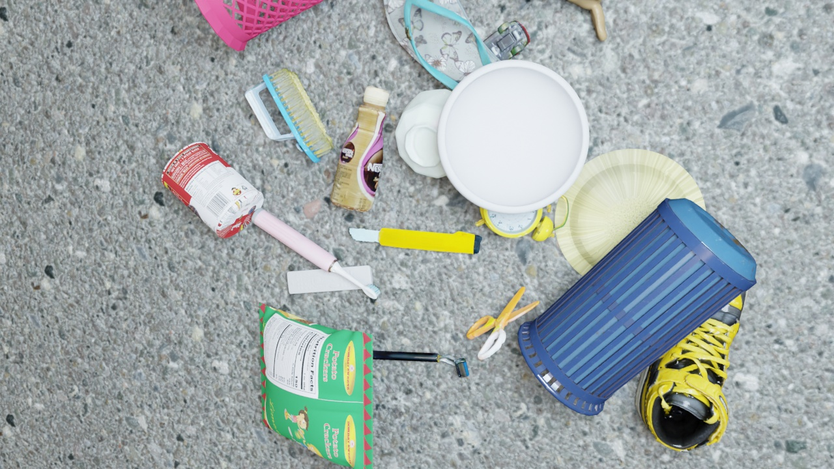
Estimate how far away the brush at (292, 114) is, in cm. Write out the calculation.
Opposite edges: (265, 74), (314, 162)
Real size across the view ~ 14.1 cm
Size in the image = sqrt((314 - 265)**2 + (162 - 74)**2) = 101 px
Focal length ~ 600 px
Distance = focal length * real size / size in the image = 600 * 14.1 / 101 = 83.8 cm
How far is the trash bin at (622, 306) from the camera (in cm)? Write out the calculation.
Opposite edges: (544, 386), (724, 227)
Real size across the view ~ 28.0 cm
Size in the image = sqrt((724 - 544)**2 + (386 - 227)**2) = 240 px
Distance = focal length * real size / size in the image = 600 * 28.0 / 240 = 70.0 cm
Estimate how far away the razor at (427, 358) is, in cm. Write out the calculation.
Opposite edges: (373, 352), (468, 369)
Real size across the view ~ 13.9 cm
Size in the image = sqrt((468 - 373)**2 + (369 - 352)**2) = 97 px
Distance = focal length * real size / size in the image = 600 * 13.9 / 97 = 86.0 cm
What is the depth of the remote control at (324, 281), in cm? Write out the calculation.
Opposite edges: (287, 283), (372, 277)
Real size across the view ~ 12.5 cm
Size in the image = sqrt((372 - 287)**2 + (283 - 277)**2) = 85 px
Distance = focal length * real size / size in the image = 600 * 12.5 / 85 = 88.2 cm
